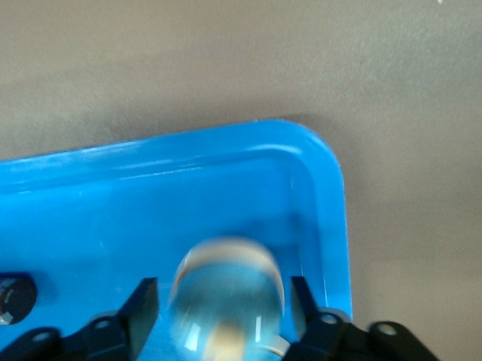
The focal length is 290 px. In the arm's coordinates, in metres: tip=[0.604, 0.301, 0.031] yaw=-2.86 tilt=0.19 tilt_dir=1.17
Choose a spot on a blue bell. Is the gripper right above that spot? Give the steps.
Blue bell: at (227, 289)
Spot straight below the gripper: (223, 287)
Error right in the image ≈ 0.005 m
Error up in the image ≈ 0.011 m
Image right, in the arm's axes = (cos(yaw), sin(yaw)) = (cos(-2.86), sin(-2.86)) = (-0.961, -0.278)
Image up, in the arm's axes = (-sin(yaw), cos(yaw)) = (0.278, -0.961)
Move = error right × image right + error up × image up = 0.005 × (-0.961, -0.278) + 0.011 × (0.278, -0.961) = (-0.002, -0.012) m
New position = tip + move = (0.604, 0.301) + (-0.002, -0.012) = (0.602, 0.289) m
Length of the move = √((-0.002)² + (-0.012)²) = 0.012 m
Lined up (within 0.02 m)? 0.012 < 0.02, so yes
